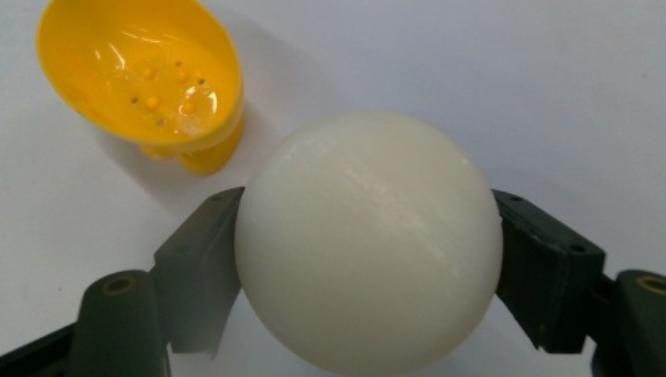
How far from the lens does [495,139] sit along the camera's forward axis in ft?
0.607

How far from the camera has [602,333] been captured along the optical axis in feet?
0.211

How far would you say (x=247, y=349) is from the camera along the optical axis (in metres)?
0.163

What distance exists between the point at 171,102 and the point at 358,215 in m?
0.151

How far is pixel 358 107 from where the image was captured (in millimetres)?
200

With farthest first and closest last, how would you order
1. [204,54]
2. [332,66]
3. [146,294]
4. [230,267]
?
1. [332,66]
2. [204,54]
3. [230,267]
4. [146,294]

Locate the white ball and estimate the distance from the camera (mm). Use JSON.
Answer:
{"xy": [366, 239], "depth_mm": 70}

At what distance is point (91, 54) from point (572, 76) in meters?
0.265

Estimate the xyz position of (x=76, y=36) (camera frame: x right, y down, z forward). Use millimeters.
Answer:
(-135, -80, 179)

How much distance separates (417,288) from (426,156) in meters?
0.028

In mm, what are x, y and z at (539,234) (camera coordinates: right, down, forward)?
(44, 10, 72)

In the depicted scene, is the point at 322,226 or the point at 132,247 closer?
the point at 322,226

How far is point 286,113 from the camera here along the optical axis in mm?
204

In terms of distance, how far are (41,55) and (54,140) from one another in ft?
0.238

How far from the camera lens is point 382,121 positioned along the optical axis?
7.9 cm

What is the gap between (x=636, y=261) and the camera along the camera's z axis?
15.8 cm

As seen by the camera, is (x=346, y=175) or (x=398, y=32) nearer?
(x=346, y=175)

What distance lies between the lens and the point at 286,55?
0.714ft
